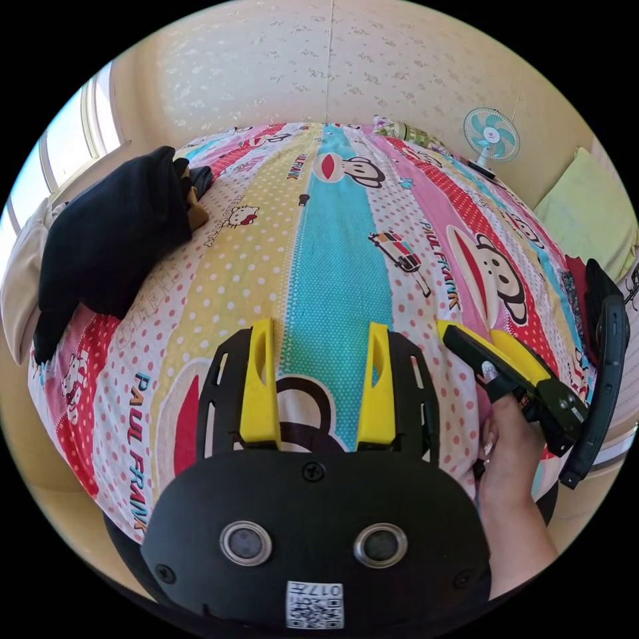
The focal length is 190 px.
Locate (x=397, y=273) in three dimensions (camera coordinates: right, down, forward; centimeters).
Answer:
(8.1, -5.8, 19.0)

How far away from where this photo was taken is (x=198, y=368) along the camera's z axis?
0.417 ft

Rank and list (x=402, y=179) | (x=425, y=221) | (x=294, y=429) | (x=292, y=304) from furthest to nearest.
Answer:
(x=402, y=179) > (x=425, y=221) > (x=292, y=304) > (x=294, y=429)

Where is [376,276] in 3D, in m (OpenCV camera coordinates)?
(0.054, -0.051, 0.183)

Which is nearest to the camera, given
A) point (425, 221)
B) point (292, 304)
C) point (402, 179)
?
point (292, 304)

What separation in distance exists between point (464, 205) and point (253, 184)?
0.459m

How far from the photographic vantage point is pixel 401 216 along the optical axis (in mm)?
249

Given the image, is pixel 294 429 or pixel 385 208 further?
pixel 385 208

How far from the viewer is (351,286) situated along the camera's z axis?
0.567 feet

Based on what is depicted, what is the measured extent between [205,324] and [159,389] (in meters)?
0.070

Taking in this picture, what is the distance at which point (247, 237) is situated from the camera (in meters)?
0.195

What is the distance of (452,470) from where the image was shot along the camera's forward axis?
0.096 m

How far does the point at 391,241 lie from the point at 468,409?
206 mm

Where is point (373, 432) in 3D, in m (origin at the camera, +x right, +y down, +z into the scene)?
(0.019, 0.040, 0.063)

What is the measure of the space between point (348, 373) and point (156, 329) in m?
0.184

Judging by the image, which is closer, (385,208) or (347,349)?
(347,349)

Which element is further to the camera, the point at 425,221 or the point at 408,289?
the point at 425,221

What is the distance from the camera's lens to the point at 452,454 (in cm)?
10.3

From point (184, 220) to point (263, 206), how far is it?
11.1 centimetres

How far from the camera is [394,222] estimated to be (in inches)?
9.37

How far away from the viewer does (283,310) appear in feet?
0.510

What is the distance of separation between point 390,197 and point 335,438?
0.363 meters

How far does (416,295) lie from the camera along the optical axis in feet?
0.582
